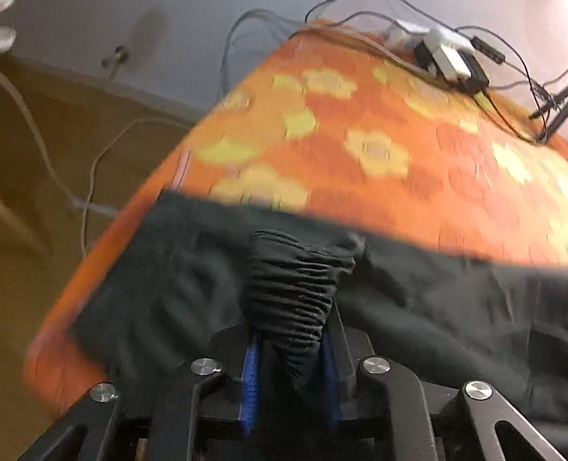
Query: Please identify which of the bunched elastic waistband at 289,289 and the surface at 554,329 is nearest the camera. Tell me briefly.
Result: That's the bunched elastic waistband at 289,289.
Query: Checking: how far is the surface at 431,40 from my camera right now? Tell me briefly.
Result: Estimated at 41.9 cm.
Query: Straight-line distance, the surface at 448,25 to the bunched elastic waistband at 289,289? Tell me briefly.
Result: approx 57.6 cm
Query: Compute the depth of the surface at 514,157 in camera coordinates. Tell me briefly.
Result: Looks like 35.7 cm.
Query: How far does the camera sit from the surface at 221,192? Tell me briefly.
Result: 22.2 cm or so.
